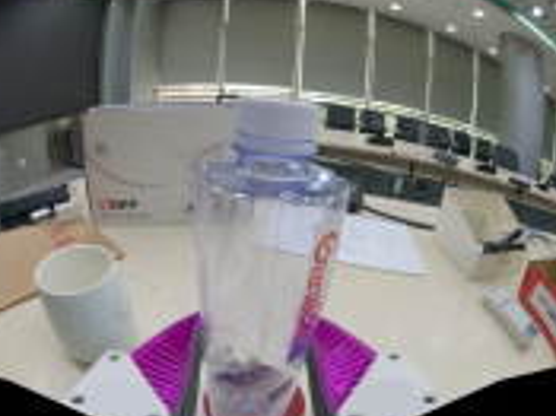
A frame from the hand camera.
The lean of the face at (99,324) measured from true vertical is 4 degrees.
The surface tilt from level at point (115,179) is 89 degrees.
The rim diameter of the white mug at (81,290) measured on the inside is 8 cm.
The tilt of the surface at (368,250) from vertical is 89 degrees.
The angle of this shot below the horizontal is 22 degrees.
